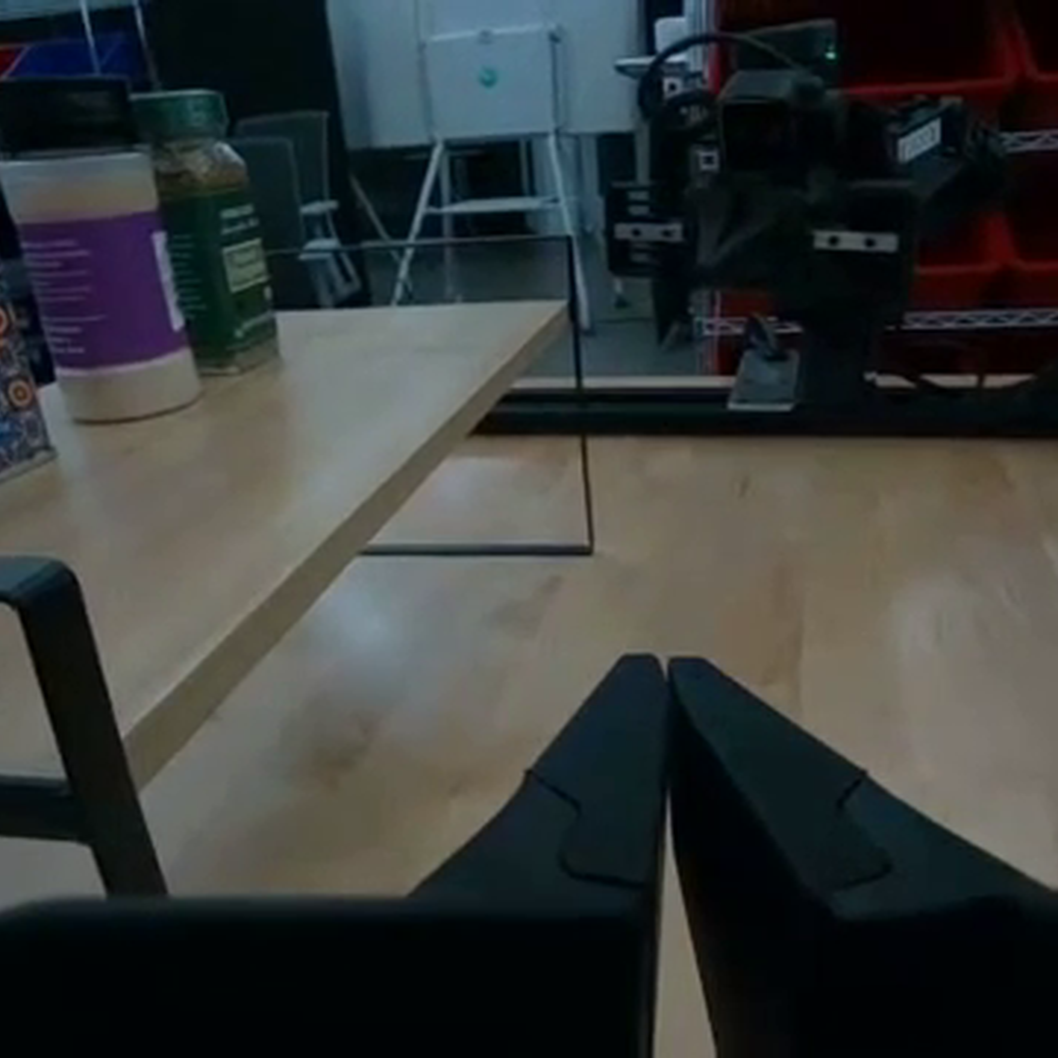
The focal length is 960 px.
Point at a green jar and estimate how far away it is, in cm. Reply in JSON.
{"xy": [210, 221], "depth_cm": 37.6}
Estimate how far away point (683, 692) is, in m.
0.09
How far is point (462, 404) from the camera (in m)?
0.34
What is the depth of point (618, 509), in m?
0.64
